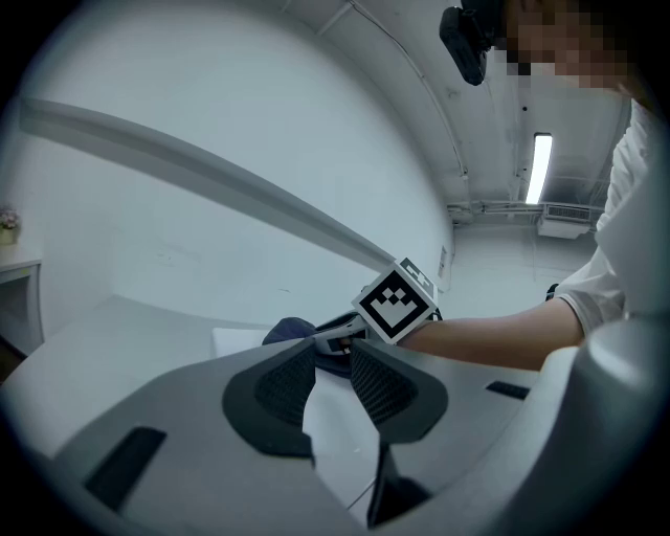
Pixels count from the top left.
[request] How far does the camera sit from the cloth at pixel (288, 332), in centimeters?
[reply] 24.1 cm
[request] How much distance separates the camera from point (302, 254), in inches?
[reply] 39.4 in
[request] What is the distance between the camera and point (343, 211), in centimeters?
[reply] 98.6 cm
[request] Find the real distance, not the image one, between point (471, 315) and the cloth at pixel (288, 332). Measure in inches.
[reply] 140.0 in
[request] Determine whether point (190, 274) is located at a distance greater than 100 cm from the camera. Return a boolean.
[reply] false
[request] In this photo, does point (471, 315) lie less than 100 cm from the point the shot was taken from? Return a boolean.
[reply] false
